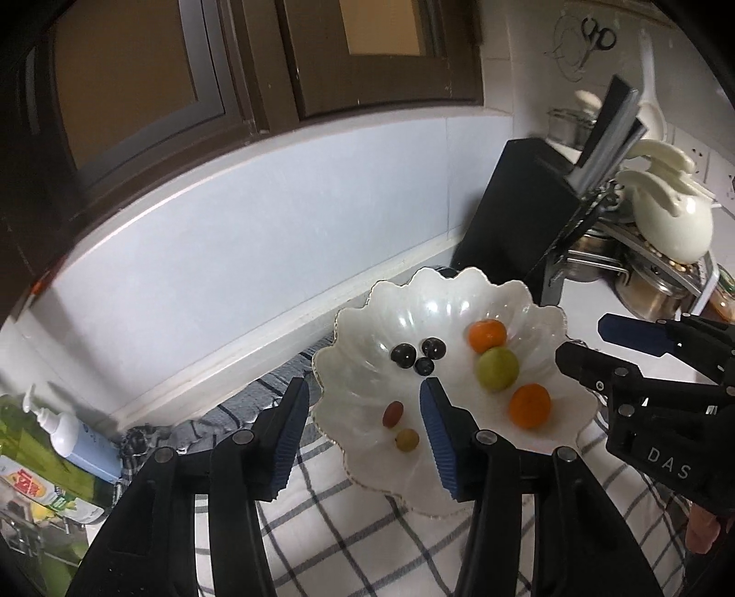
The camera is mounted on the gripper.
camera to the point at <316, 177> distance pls 26.6 centimeters
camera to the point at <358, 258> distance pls 36.1 centimeters
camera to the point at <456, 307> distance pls 34.2 centimeters
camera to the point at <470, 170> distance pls 37.9 centimeters
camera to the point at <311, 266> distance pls 32.7 centimeters
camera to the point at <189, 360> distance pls 29.4 centimeters
